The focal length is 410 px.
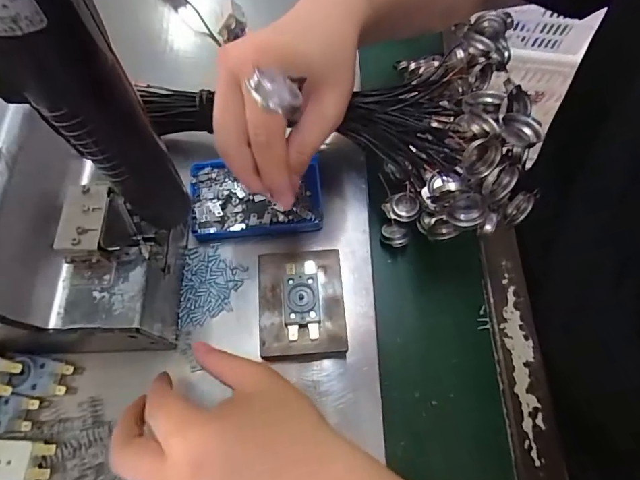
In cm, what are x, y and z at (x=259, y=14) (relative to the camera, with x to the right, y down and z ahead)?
(-10.2, -38.0, 69.0)

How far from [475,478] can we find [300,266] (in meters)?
0.209

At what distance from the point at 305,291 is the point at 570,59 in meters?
0.643

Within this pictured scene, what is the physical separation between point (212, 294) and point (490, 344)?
0.779 feet

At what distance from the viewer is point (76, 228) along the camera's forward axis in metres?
0.243

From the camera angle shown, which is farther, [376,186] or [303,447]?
[376,186]

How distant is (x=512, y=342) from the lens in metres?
0.348

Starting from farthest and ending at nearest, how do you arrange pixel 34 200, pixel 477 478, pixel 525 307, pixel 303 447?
pixel 525 307 > pixel 477 478 > pixel 34 200 > pixel 303 447

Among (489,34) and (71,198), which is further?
(489,34)

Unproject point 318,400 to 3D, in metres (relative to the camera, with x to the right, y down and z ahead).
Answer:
(-0.001, 0.120, 0.306)

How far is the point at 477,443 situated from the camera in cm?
32.1

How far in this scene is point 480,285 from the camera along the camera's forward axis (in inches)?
14.55

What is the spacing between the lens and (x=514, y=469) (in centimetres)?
31.2

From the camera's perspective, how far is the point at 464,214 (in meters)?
0.289

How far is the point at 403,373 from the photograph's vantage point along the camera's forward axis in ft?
1.105

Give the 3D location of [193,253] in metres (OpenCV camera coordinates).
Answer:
(-0.108, 0.012, 0.347)

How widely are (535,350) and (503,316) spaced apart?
3.6cm

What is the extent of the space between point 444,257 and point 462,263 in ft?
0.059

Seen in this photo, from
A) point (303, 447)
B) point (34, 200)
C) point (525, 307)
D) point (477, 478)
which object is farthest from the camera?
point (525, 307)

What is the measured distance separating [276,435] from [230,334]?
0.343 feet

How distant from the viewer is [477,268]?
0.374m

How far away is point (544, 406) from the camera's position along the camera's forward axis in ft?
1.071

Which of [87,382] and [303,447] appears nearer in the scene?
[303,447]
